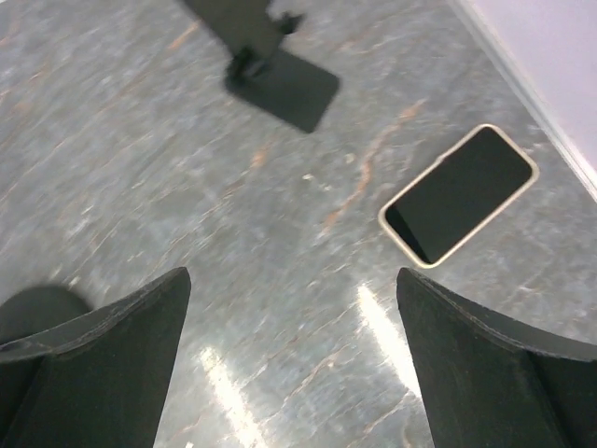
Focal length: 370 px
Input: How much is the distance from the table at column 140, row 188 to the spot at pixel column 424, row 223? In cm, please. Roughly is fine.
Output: 30 centimeters
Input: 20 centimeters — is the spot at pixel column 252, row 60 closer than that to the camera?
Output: no
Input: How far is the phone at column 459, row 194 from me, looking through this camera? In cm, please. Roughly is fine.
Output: 35 centimeters
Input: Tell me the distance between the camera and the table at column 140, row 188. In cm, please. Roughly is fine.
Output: 39 centimeters
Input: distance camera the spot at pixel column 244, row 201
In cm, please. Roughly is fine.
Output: 38 centimeters
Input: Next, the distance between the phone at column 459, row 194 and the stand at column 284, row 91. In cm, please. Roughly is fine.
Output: 21 centimeters
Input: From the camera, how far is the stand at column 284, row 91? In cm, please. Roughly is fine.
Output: 38 centimeters
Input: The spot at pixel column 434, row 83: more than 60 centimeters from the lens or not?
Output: no
